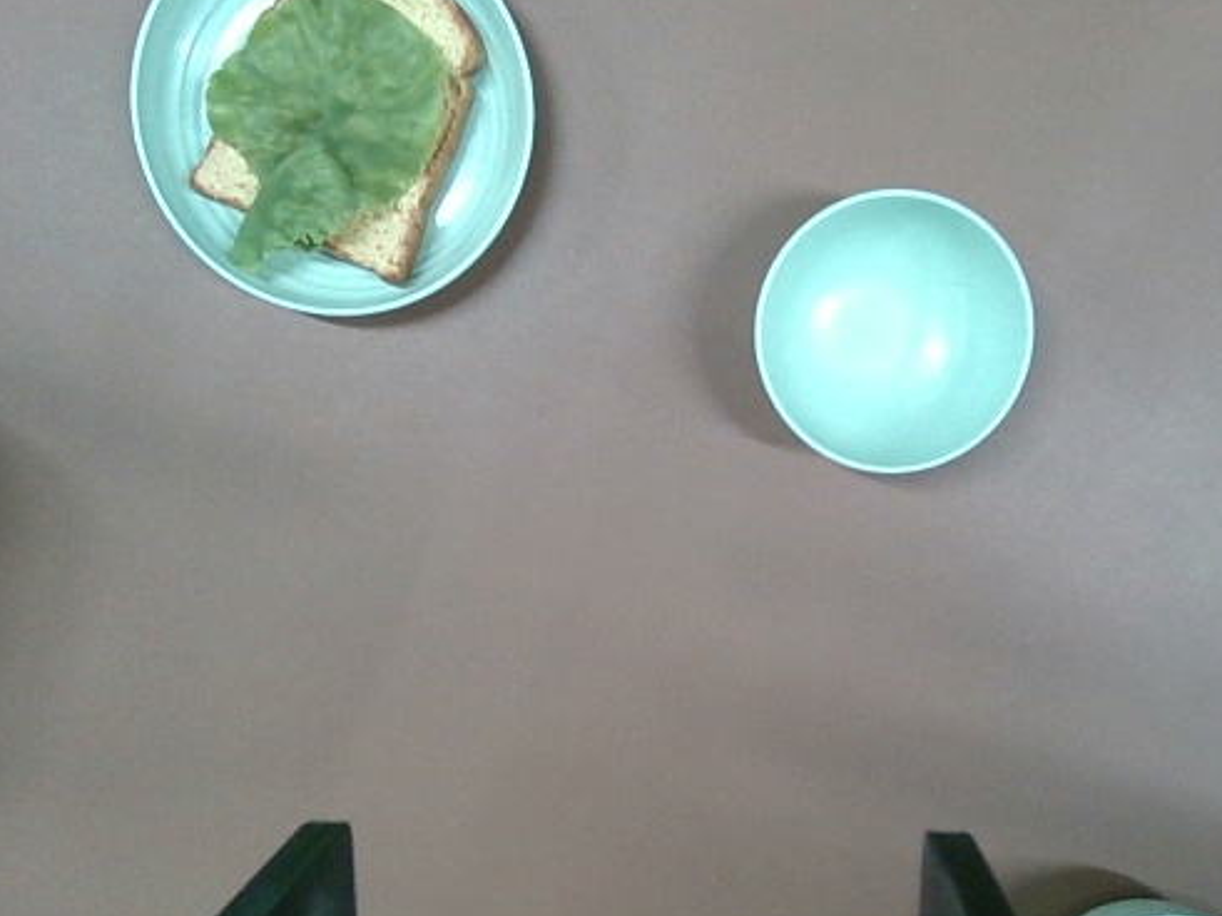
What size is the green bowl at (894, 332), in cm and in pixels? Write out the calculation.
Physical size ~ 13.5 cm
Opposite edges: (893, 190), (893, 471)
Apparent size = 471 - 190 = 281 px
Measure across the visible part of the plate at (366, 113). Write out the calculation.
Physical size ~ 19.7 cm
Opposite edges: (133, 113), (533, 113)
Apparent size = 533 - 133 = 400 px
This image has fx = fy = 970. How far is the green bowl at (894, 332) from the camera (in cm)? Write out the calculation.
Distance = focal length * physical size / apparent size = 970 * 13.5 / 281 = 46.6 cm
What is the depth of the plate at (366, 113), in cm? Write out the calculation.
Distance = focal length * physical size / apparent size = 970 * 19.7 / 400 = 47.8 cm
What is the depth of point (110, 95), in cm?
49.3
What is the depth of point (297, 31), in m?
0.462
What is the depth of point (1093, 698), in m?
0.547
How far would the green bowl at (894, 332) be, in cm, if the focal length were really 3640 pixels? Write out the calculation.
Distance = focal length * physical size / apparent size = 3640 * 13.5 / 281 = 174.9 cm
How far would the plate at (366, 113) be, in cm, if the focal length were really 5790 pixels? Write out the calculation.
Distance = focal length * physical size / apparent size = 5790 * 19.7 / 400 = 285.2 cm
